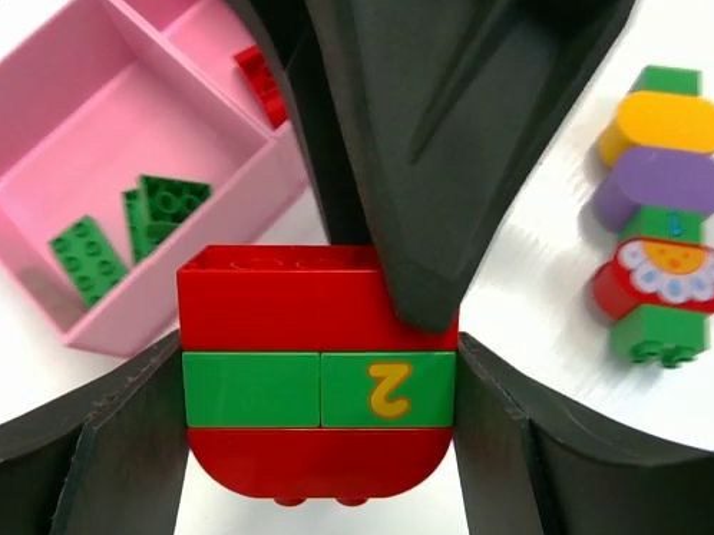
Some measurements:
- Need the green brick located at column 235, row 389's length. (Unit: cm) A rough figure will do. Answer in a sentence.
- Measured end to end, the green brick located at column 235, row 389 is approximately 3 cm.
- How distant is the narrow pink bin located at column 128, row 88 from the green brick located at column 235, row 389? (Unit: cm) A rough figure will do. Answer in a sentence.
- The vector from the green brick located at column 235, row 389 to the narrow pink bin located at column 128, row 88 has a length of 34 cm.
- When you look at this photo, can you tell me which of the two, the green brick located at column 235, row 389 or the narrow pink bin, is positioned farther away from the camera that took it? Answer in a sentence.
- Looking at the green brick located at column 235, row 389 and the narrow pink bin, the one further back is the narrow pink bin.
